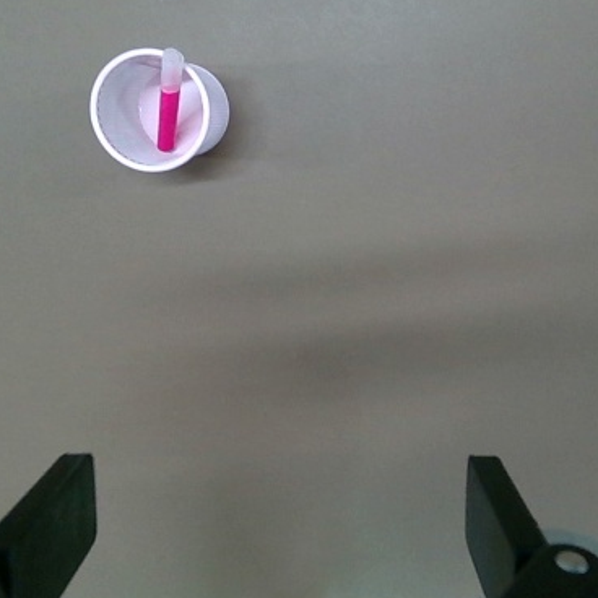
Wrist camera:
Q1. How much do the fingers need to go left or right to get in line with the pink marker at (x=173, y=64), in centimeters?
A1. 10 cm to the left

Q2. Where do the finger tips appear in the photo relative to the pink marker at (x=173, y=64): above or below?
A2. below

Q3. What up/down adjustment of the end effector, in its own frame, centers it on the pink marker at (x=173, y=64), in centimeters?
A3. 15 cm up

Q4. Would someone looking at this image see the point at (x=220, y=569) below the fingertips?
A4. yes

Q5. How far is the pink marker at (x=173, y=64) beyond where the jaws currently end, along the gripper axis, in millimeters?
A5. 298 mm

